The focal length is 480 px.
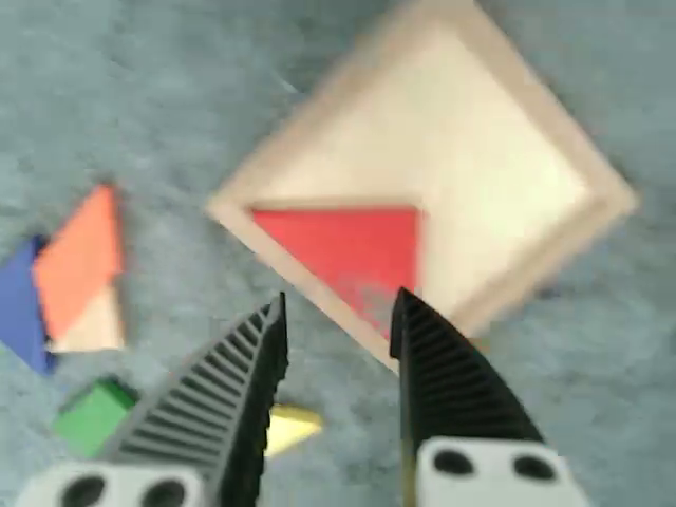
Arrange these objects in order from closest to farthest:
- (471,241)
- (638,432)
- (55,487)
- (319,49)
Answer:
(55,487)
(319,49)
(471,241)
(638,432)

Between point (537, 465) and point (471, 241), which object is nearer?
point (537, 465)

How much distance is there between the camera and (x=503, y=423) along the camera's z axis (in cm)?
8.4

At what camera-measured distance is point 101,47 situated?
0.184m

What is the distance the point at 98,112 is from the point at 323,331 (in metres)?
0.131

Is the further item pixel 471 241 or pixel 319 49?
pixel 471 241

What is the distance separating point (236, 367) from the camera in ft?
0.321

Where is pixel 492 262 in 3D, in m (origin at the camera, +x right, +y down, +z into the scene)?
(0.069, 0.004, 0.210)

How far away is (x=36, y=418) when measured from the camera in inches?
9.19

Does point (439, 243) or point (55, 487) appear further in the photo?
point (439, 243)

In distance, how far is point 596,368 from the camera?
0.228m

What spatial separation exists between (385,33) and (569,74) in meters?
0.075

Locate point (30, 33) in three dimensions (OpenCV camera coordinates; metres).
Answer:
(-0.117, -0.084, 0.182)

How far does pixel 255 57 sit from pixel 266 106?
18mm

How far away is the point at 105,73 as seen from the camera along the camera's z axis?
0.187m

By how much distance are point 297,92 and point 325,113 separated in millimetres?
14

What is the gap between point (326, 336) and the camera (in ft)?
0.727

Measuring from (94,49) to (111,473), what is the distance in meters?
0.169

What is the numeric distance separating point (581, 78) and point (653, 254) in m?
0.085

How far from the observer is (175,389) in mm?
91

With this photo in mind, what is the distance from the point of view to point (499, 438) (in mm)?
80

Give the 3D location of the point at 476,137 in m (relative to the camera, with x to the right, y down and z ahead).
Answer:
(0.057, -0.047, 0.195)

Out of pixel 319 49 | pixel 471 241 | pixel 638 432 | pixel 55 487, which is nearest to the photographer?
pixel 55 487
